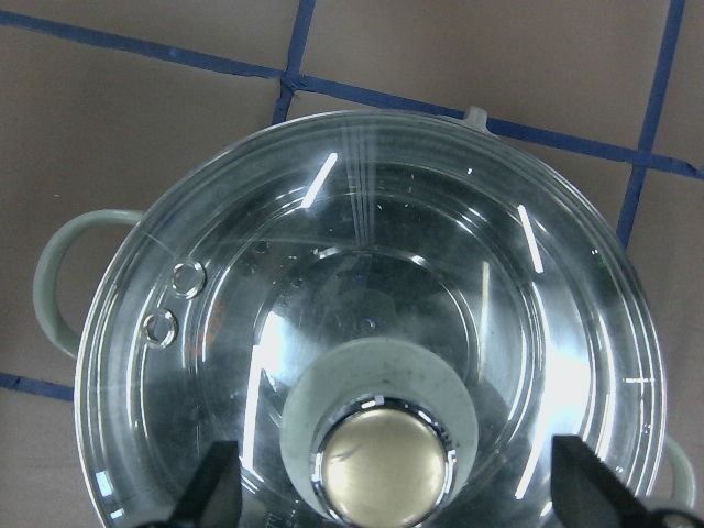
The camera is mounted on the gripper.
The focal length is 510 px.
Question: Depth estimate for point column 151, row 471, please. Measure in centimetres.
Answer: 22 centimetres

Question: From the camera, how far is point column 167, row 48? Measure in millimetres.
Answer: 334 millimetres

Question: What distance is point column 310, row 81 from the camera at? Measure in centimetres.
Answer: 34 centimetres

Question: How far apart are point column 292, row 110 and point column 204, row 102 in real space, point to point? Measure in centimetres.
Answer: 6 centimetres

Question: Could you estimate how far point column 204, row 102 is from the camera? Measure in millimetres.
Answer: 336 millimetres

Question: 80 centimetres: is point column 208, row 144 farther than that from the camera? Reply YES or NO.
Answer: NO

